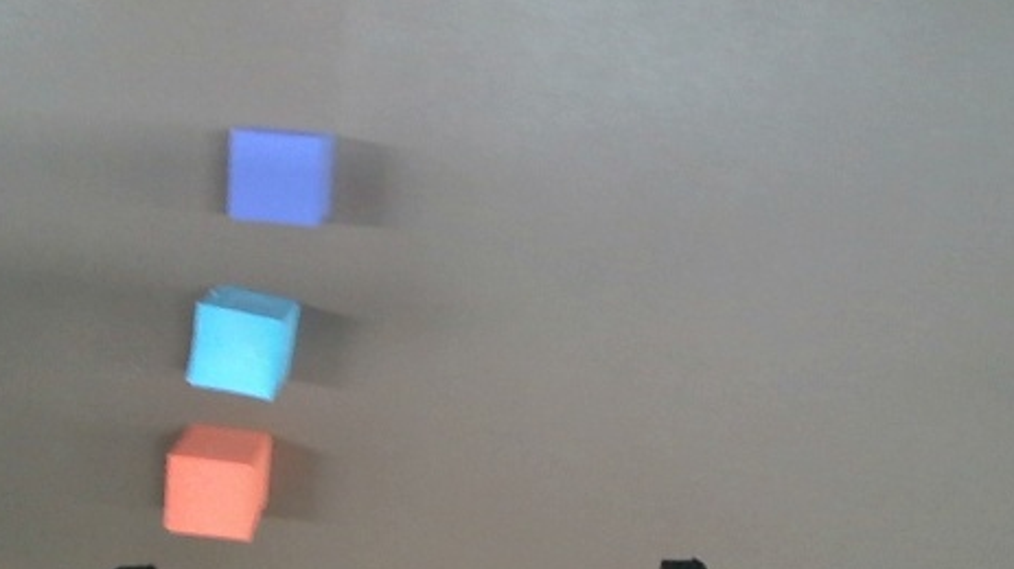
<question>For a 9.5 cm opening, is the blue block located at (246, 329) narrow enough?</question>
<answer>Yes.</answer>
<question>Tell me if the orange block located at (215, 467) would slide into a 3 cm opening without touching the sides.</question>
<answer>No.</answer>
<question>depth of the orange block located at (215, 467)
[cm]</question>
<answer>61.6</answer>
